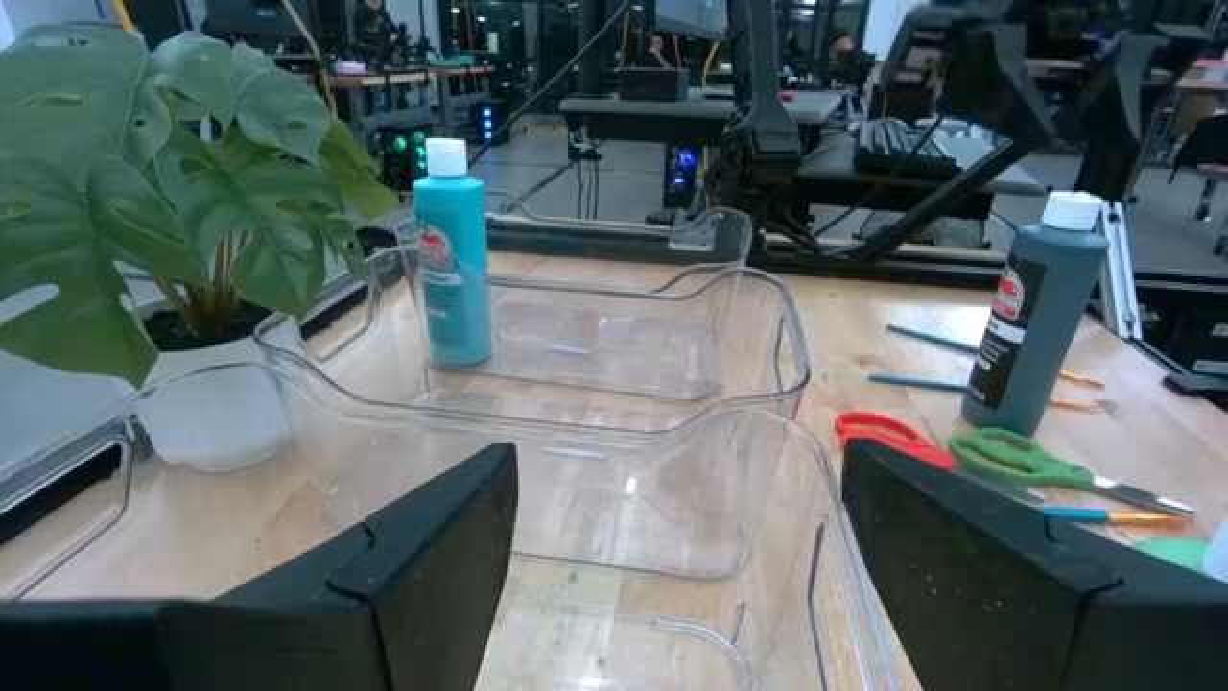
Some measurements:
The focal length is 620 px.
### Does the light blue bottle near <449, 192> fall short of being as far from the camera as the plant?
No.

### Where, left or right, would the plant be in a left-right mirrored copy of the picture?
Right.

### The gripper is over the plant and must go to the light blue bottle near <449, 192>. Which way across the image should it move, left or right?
Right.

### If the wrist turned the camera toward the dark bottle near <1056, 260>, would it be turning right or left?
Right.

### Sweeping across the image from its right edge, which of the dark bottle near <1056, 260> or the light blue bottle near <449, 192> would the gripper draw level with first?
The dark bottle.

